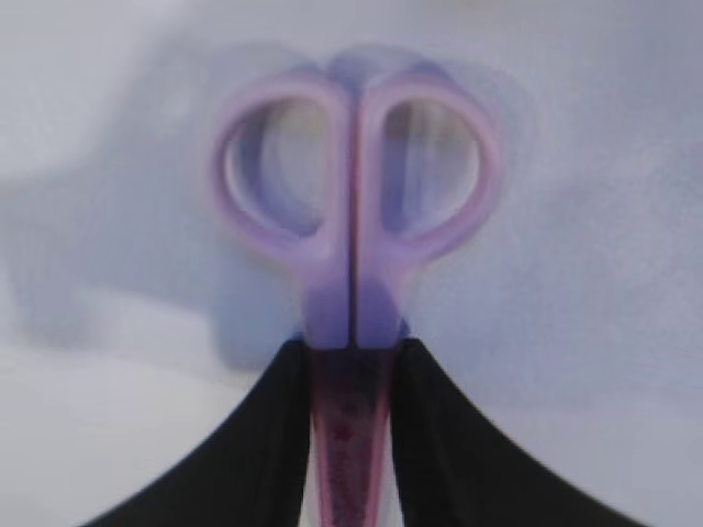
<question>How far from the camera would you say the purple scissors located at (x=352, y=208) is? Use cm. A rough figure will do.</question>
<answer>9 cm.</answer>
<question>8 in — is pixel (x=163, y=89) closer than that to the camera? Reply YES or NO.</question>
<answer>YES.</answer>
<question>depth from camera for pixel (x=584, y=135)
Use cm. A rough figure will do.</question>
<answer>10 cm.</answer>
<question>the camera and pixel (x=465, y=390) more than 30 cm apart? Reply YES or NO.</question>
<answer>NO.</answer>
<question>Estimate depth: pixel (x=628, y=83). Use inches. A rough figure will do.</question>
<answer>4 in.</answer>
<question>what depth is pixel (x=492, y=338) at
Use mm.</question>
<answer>123 mm.</answer>
